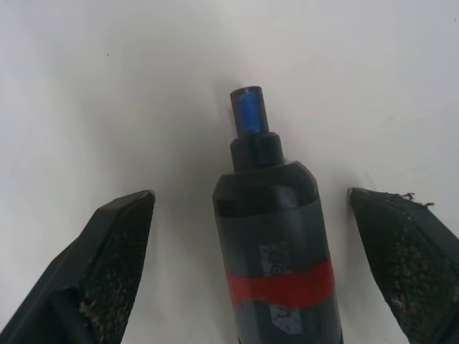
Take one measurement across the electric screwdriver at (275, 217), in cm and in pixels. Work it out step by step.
True span ≈ 3.1 cm
Opposite edges: (217, 228), (321, 210)
Span in pixels = √((321 − 217)² + (228 − 210)²) = 106 px
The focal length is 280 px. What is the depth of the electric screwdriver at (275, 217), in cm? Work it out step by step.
Depth = focal length × true span / span in pixels = 280 × 3.1 / 106 = 8.2 cm
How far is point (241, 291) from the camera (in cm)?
8.3
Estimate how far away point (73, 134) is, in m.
0.11
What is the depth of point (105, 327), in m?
0.06
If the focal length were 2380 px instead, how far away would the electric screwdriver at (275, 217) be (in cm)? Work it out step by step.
Depth = focal length × true span / span in pixels = 2380 × 3.1 / 106 = 69.6 cm
